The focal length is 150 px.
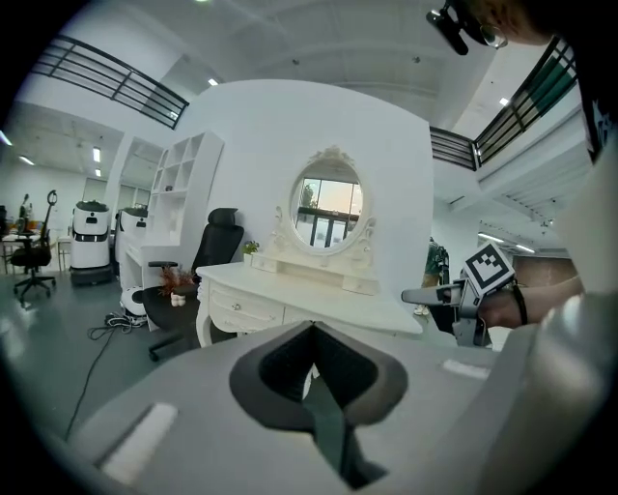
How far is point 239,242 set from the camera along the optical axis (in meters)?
0.972

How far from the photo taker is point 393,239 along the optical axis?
0.795 metres

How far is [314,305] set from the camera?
490 mm

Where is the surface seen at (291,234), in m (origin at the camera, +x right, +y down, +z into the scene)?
(-0.118, -0.087, 0.902)

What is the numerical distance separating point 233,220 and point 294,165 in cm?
61.7

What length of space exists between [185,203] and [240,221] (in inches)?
22.66

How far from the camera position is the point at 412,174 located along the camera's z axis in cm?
75.8

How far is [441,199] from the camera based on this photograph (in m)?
2.560

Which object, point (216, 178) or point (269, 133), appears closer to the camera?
point (269, 133)

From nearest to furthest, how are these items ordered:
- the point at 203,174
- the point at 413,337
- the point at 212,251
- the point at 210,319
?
1. the point at 413,337
2. the point at 210,319
3. the point at 212,251
4. the point at 203,174

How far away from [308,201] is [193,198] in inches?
42.82

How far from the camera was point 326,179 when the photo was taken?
2.948 ft

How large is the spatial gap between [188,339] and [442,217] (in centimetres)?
448.9

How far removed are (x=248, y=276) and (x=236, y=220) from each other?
2.185ft

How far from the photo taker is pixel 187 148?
42.55 inches

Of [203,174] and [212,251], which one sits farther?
[203,174]

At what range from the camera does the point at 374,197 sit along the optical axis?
2.713 feet

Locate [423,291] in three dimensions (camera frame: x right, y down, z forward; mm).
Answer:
(198, 76, 212)

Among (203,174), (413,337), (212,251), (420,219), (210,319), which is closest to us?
(413,337)

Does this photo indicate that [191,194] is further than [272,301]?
Yes

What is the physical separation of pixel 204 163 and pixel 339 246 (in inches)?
57.55

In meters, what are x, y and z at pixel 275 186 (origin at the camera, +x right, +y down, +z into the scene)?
(-0.256, -0.466, 1.024)

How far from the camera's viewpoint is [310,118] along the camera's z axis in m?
0.958
